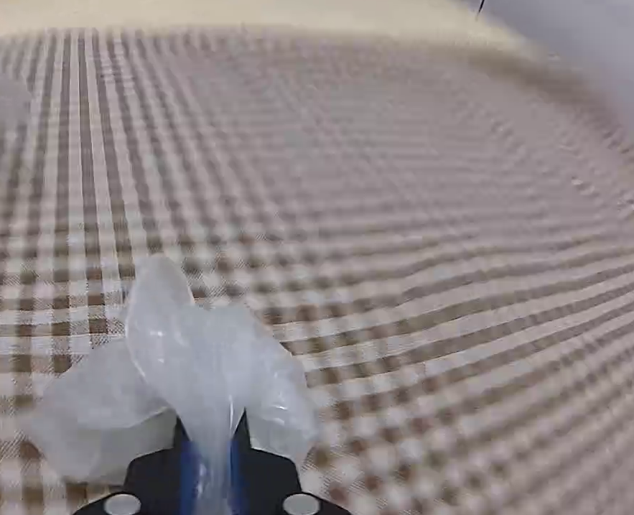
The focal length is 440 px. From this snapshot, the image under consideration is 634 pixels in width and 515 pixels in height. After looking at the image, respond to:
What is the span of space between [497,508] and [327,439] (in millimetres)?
70

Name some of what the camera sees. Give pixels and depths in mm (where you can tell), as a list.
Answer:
- crumpled clear plastic bag (173,378)
- bedspread (431,263): 206 mm

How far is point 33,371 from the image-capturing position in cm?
11.5

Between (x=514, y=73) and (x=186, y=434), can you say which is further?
(x=514, y=73)

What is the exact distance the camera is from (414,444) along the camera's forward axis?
0.138 meters

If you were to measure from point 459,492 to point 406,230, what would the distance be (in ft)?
0.413

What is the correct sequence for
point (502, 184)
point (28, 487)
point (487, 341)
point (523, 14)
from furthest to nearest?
point (523, 14) > point (502, 184) > point (487, 341) > point (28, 487)

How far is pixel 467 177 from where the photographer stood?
28.0cm

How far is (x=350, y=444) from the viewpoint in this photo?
0.132m

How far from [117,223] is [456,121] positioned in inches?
11.28

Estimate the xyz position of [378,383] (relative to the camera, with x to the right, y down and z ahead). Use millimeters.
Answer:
(23, 44, 151)

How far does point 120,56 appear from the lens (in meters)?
0.293

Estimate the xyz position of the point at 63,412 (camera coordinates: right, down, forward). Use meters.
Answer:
(-0.069, 0.043, 0.103)

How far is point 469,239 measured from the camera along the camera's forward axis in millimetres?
230

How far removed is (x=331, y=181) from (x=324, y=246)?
0.167ft

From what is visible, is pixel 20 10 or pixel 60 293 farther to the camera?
pixel 20 10

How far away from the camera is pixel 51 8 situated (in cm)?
39.6

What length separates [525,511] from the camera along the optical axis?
0.431ft
